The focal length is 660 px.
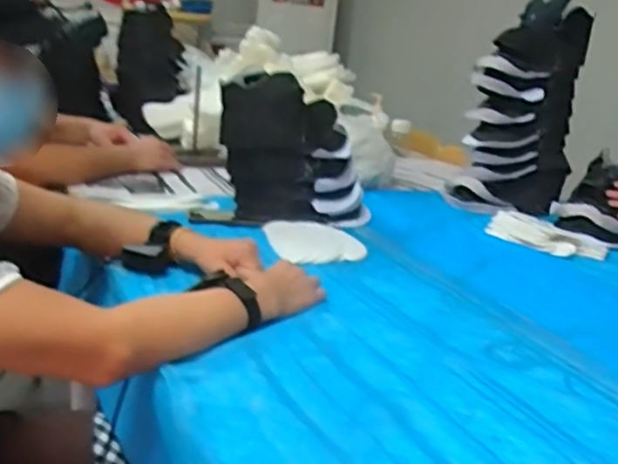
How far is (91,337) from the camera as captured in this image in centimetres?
64.1

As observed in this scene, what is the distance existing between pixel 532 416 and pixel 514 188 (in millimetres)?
969

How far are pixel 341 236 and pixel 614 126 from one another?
0.884 metres

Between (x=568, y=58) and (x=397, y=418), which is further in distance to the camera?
(x=568, y=58)

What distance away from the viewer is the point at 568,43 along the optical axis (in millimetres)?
1482

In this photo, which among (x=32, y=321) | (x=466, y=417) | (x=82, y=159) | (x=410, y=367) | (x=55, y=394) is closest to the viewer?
(x=32, y=321)

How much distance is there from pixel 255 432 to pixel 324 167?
757 millimetres

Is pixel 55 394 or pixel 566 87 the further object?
pixel 55 394

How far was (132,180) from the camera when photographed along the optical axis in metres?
1.487

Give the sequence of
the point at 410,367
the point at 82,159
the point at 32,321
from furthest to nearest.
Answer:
1. the point at 82,159
2. the point at 410,367
3. the point at 32,321

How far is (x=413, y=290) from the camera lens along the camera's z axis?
995 mm

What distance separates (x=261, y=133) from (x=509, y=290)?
0.509m

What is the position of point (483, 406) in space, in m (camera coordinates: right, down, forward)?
(0.181, 0.182, 0.687)

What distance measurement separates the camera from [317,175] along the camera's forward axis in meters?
1.252

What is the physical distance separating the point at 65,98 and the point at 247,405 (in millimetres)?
1643

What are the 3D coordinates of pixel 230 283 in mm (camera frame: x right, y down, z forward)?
(-94, 61, 793)

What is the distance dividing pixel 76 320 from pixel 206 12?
2.355 meters

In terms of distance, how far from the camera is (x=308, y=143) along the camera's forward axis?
122.3 centimetres

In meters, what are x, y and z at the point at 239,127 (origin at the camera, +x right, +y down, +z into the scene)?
(-0.126, -0.188, 1.190)

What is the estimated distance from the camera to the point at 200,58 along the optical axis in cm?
241.5

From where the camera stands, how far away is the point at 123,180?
4.868ft

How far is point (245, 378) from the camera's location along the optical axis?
698mm

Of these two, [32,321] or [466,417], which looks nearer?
[32,321]
